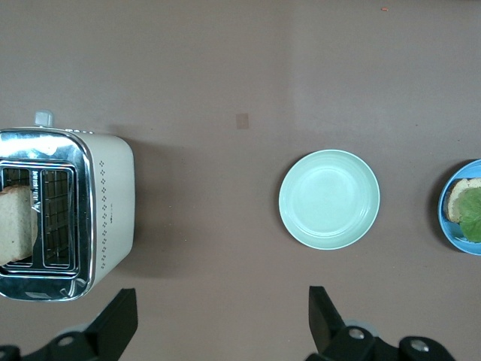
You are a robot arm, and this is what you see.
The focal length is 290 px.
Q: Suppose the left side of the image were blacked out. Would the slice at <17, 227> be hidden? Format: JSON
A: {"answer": "yes"}
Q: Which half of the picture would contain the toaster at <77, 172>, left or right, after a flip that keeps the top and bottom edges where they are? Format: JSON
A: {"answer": "right"}
